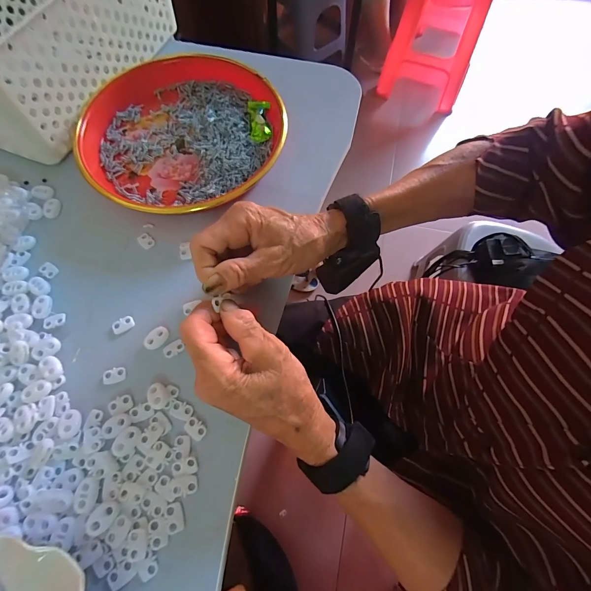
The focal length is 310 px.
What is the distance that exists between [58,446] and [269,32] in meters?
1.92

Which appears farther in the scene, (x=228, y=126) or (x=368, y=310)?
(x=368, y=310)

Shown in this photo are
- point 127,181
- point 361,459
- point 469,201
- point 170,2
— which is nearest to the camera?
point 361,459

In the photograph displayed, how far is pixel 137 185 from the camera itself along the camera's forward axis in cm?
32.9

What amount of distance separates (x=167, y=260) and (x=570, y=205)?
361mm

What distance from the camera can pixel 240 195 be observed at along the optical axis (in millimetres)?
307

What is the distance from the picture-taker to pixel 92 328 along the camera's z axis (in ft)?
0.91

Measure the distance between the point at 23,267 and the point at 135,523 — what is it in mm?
251

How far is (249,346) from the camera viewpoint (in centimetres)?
21.2

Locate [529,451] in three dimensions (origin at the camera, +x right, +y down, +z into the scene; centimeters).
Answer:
(15.9, 10.6, 21.1)

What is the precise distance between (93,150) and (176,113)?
4.01 inches

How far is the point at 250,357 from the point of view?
0.21 m

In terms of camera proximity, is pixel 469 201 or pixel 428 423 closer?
pixel 469 201

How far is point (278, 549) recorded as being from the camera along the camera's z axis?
2.684 feet

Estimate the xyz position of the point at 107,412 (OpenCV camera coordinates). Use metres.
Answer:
(-0.150, 0.094, 0.247)

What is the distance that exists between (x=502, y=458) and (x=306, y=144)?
52.7cm

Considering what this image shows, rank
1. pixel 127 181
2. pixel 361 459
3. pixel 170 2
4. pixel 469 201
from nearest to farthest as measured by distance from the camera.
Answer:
pixel 361 459, pixel 469 201, pixel 127 181, pixel 170 2

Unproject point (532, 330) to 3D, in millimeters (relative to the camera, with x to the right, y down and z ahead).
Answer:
(179, 27, 234)

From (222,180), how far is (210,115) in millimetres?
95

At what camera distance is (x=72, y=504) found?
0.718 feet

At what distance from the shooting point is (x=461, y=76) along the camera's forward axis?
4.321ft

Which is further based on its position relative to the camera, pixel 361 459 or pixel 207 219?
pixel 207 219

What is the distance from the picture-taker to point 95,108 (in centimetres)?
34.5
